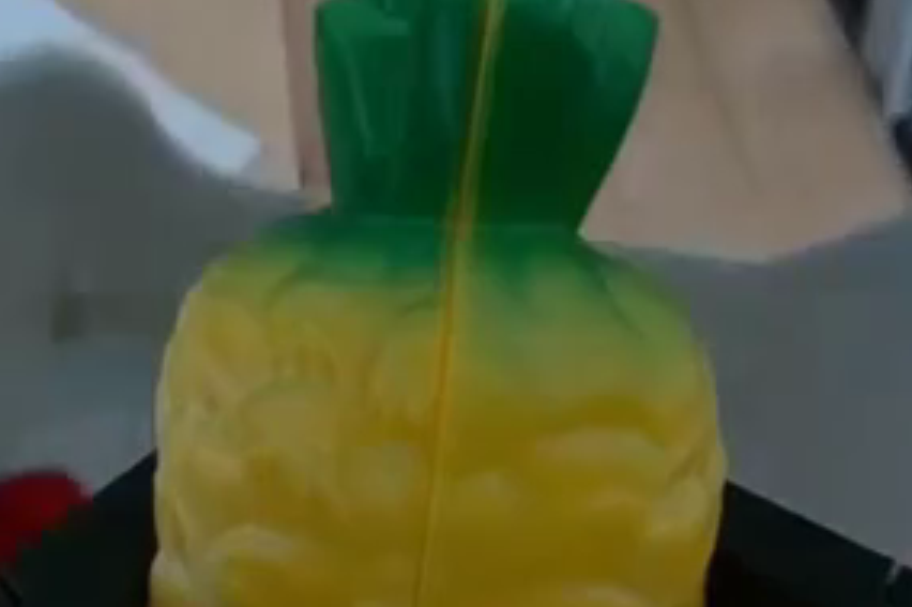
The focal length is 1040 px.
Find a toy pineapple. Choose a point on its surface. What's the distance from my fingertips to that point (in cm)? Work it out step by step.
Where the fingertips would meet: pixel (408, 495), depth ≈ 11.0 cm
Toy pineapple: pixel (435, 515), depth ≈ 6.8 cm
Forward = object depth − fingertip depth = 6.8 − 11.0 = -4.2 cm
Right of the fingertips ≈ -0.2 cm
Down from the fingertips ≈ -0.6 cm
Distance = √(forward² + right² + down²) = √((-4.2)² + (-0.2)² + (-0.6)²) = 4.2 cm
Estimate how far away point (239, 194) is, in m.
0.180
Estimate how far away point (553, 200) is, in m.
0.076
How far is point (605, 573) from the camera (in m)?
0.069
